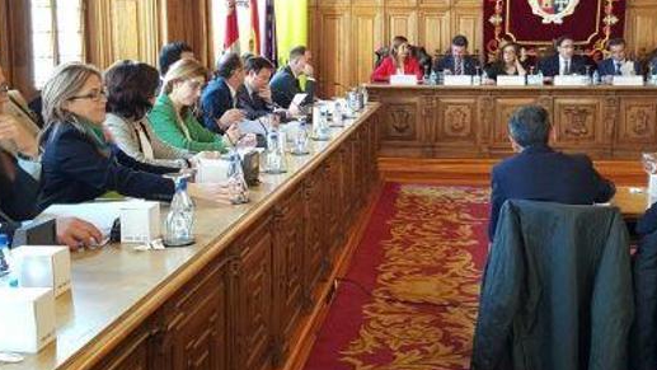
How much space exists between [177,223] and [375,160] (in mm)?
5418

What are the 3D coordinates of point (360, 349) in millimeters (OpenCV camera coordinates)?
(151, 768, 3931)

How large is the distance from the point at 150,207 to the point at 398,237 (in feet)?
12.4

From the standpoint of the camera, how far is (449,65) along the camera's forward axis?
32.8 ft

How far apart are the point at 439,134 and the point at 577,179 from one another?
5.94 meters

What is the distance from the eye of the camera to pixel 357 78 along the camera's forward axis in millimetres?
11165

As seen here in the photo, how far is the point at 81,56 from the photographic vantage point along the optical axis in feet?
21.3

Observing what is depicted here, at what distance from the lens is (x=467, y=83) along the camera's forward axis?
9082 mm

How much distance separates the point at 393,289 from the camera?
4852mm

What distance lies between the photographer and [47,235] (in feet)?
7.20

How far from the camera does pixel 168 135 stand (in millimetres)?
4645

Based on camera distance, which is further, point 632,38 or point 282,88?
point 632,38

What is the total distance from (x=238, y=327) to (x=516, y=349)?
1089 mm

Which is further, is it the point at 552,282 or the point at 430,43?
the point at 430,43

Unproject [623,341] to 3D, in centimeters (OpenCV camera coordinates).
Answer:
(108, 57, 301)

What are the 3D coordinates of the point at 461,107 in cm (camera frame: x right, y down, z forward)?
(146, -85, 904)

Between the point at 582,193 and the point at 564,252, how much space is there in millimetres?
322

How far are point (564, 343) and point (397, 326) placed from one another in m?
1.26

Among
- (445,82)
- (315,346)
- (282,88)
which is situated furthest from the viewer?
(445,82)

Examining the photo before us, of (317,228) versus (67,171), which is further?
(317,228)

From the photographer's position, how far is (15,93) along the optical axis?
4624 mm

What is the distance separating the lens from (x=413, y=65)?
973 cm

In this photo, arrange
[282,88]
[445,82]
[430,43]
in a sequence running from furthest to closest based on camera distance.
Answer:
[430,43]
[445,82]
[282,88]
